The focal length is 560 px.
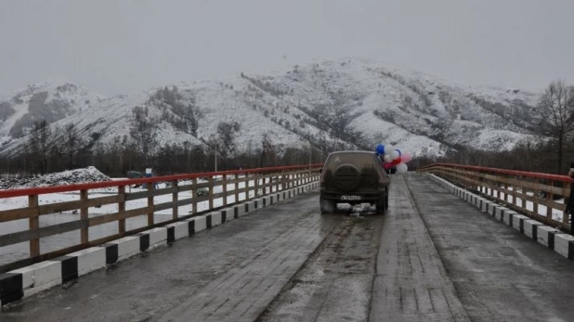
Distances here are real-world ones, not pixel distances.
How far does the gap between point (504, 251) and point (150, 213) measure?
241 inches

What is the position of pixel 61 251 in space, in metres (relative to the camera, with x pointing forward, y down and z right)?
(7.29, 1.19, -2.96)

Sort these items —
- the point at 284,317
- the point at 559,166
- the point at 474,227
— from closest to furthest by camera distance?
1. the point at 284,317
2. the point at 474,227
3. the point at 559,166

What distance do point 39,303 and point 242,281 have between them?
2203 mm

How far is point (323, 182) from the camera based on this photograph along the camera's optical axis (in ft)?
49.0

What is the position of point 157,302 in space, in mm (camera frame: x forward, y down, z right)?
(5727, 1455, -1336)

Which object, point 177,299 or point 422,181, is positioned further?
point 422,181

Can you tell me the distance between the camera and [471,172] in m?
22.3

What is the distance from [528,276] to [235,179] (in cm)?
968

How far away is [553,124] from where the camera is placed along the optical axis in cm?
6781

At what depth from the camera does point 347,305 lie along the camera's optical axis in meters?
5.46

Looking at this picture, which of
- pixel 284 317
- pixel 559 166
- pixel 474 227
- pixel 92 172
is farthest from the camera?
pixel 92 172

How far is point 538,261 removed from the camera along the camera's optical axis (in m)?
8.09

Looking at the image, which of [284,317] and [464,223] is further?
[464,223]

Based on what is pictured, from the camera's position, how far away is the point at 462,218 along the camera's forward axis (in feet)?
45.8

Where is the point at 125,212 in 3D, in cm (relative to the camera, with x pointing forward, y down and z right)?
(905, 85, -262)

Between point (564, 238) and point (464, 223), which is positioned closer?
point (564, 238)

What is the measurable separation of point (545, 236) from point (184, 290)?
6494 millimetres

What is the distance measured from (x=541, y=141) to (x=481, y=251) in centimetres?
6432

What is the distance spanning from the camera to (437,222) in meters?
13.0

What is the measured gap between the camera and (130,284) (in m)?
6.61

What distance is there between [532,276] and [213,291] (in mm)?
4001

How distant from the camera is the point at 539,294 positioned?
605 centimetres
